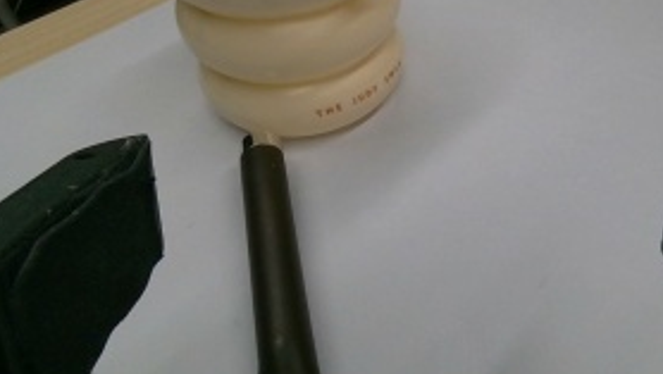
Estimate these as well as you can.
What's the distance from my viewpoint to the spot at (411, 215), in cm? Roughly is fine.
21 cm.
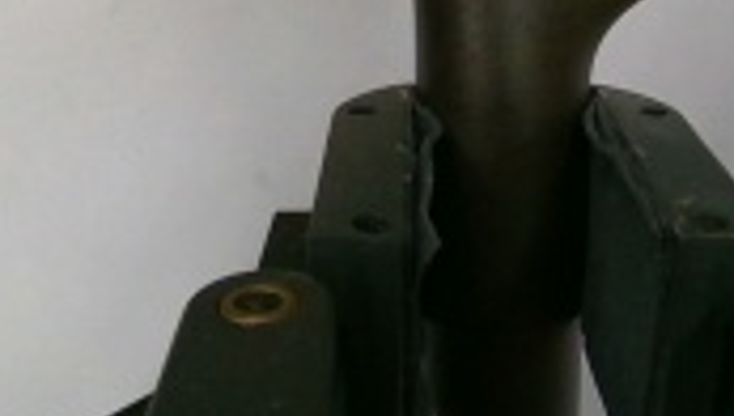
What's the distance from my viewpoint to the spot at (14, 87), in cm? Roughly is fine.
19 cm.
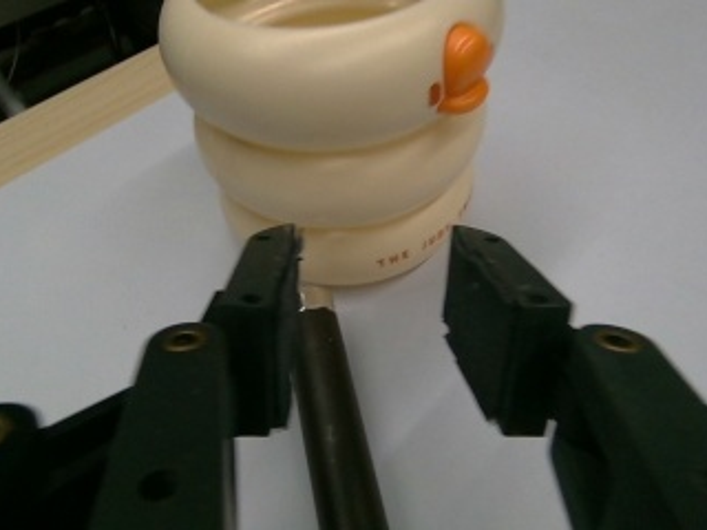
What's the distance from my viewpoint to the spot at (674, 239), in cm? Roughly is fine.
19 cm.
